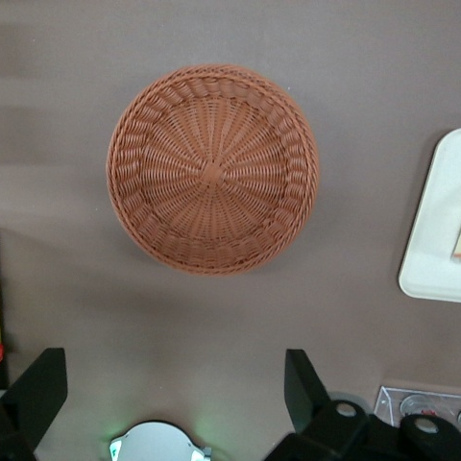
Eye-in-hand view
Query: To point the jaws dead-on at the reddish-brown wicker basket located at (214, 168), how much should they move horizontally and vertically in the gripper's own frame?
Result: right: 1.1 inches; up: 3.4 inches
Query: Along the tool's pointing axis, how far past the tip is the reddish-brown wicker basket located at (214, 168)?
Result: around 16.2 inches
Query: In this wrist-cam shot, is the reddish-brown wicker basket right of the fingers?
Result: yes
